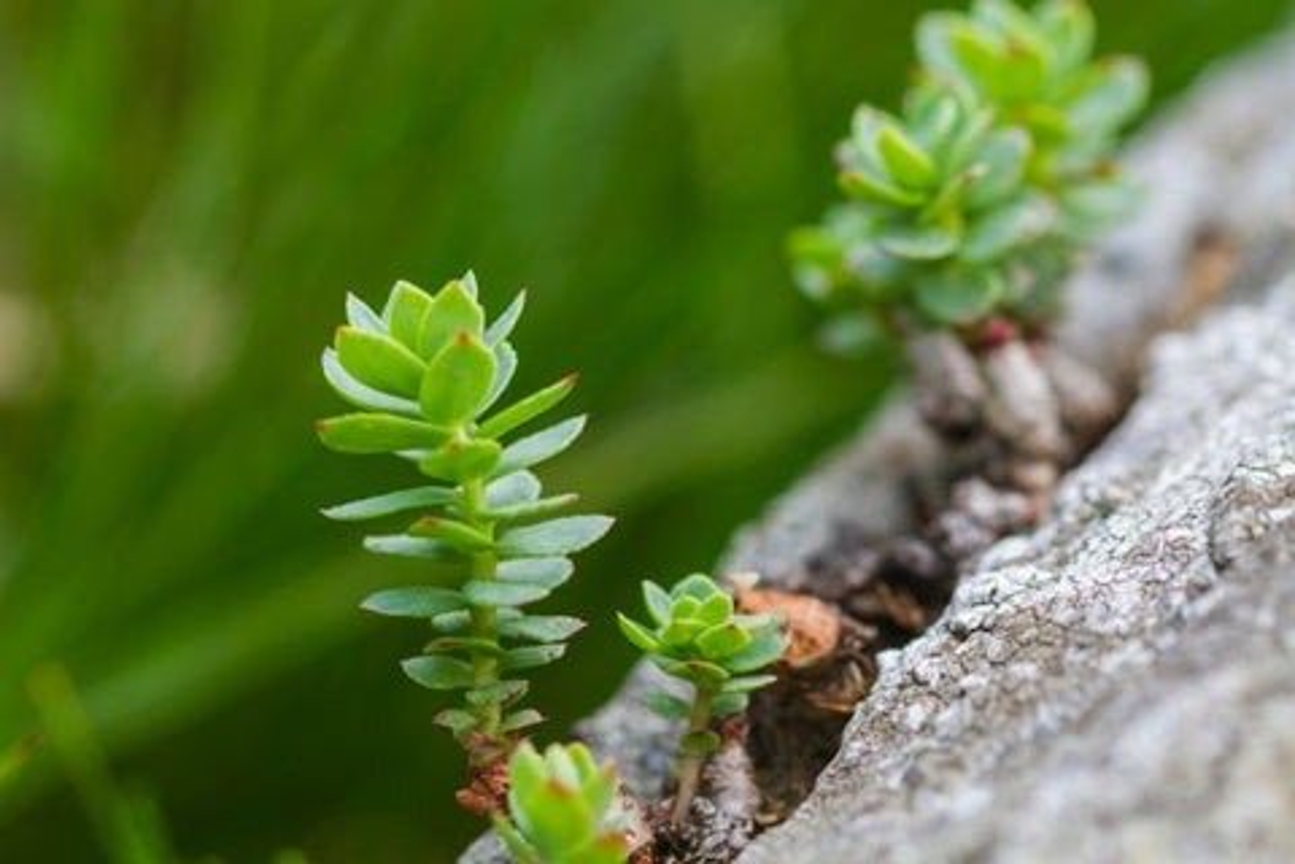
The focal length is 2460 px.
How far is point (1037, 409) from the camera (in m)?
0.317
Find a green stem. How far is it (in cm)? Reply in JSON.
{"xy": [484, 622], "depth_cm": 25.4}
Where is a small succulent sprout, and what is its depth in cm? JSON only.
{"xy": [462, 498], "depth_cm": 24.9}
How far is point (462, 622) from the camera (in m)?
0.257
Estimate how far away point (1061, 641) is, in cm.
24.2
